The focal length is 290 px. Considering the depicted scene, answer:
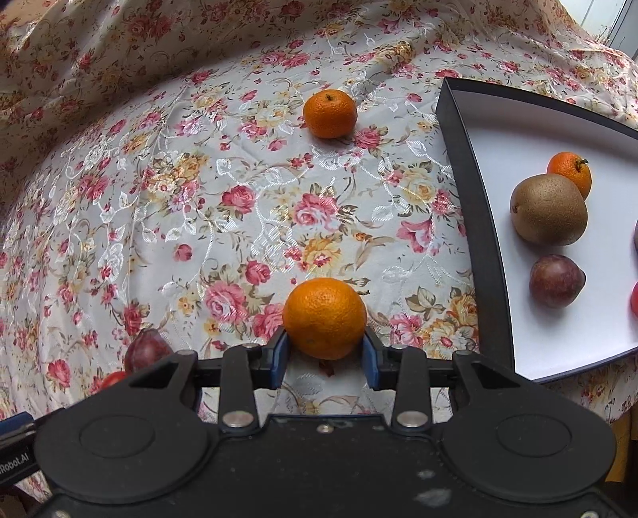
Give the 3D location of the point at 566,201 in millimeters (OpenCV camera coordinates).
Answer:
(149, -37, 138)

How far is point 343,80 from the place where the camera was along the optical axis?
228 mm

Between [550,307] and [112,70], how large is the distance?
0.502 meters

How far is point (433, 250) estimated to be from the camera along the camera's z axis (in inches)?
7.10

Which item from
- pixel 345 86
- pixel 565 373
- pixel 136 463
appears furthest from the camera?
pixel 345 86

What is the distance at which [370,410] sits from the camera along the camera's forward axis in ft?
0.494

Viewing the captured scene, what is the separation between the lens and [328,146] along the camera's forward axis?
0.698ft

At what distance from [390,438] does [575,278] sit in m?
0.164

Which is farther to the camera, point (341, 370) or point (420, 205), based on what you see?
point (420, 205)

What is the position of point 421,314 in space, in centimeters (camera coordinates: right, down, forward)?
(5.5, 3.2, 16.8)

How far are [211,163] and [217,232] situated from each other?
0.209 ft

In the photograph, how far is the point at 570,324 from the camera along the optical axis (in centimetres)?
15.4

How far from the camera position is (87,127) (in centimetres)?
26.3

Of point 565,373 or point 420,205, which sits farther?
point 420,205

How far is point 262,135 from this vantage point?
0.726ft

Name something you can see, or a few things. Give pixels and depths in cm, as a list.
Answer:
- round orange mandarin (325,318): 12.2 cm
- small stemmed mandarin (571,172): 16.0 cm
- brown kiwi (548,209): 14.3 cm
- floral tablecloth (223,223): 19.5 cm
- dark purple plum (556,281): 13.9 cm

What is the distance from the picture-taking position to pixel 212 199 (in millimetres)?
203

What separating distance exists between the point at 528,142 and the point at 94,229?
39.3cm
